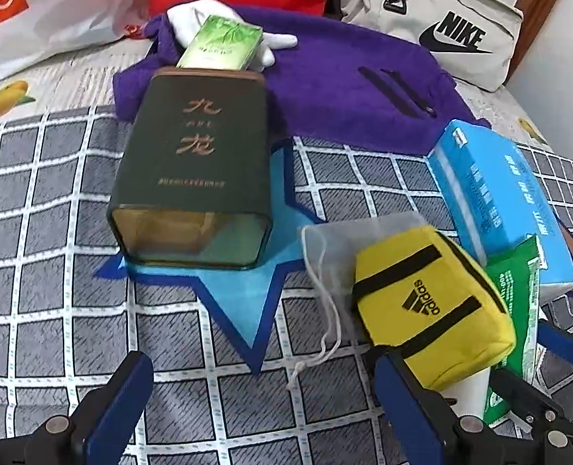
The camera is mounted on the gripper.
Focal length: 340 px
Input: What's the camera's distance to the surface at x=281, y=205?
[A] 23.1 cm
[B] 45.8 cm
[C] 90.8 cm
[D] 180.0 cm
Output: [A] 23.1 cm
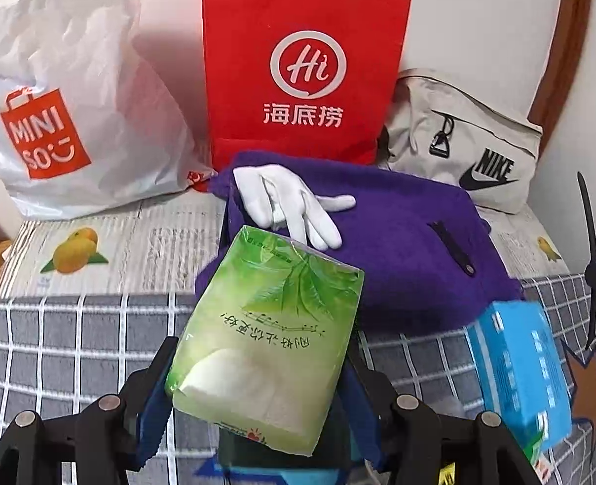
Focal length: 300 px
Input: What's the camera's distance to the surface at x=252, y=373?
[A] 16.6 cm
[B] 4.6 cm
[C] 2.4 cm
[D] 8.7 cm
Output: [D] 8.7 cm
